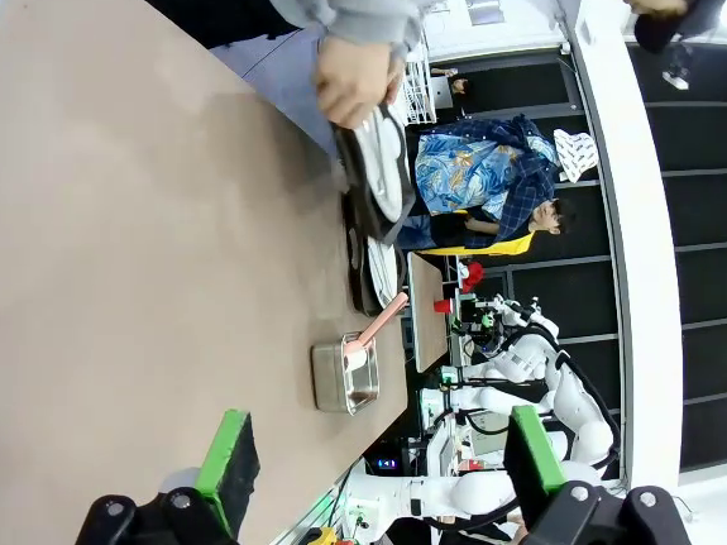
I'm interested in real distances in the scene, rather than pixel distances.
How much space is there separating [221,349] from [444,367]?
259.2cm

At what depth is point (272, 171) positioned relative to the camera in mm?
630

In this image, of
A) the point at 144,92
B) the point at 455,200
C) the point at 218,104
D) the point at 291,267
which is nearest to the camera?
the point at 144,92

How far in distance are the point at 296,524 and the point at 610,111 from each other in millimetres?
4912

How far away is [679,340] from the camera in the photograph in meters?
3.80

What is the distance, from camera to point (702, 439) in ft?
11.86

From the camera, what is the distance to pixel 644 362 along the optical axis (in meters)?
3.91

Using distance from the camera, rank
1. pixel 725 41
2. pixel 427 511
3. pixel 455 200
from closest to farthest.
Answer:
pixel 427 511 < pixel 455 200 < pixel 725 41

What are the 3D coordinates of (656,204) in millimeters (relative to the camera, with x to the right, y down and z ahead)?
(2979, -727, 3989)

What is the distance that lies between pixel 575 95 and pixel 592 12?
1.04m

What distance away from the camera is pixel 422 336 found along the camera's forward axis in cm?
236.9

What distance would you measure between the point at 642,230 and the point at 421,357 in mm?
3202

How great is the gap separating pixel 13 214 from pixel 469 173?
1.88m

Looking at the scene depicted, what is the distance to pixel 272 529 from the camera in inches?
19.48

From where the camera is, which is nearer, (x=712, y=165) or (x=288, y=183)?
(x=288, y=183)

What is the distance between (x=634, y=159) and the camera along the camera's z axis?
4.10 meters

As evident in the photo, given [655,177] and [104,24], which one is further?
[655,177]

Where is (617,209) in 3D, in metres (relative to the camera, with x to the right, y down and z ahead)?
(2.565, -0.664, 4.140)

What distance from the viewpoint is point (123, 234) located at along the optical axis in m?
0.34

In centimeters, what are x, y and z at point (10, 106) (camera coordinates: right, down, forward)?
(-24.2, -11.6, 23.4)

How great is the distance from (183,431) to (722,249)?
510.5 centimetres

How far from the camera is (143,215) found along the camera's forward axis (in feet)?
1.22

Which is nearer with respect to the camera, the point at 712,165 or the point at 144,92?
the point at 144,92
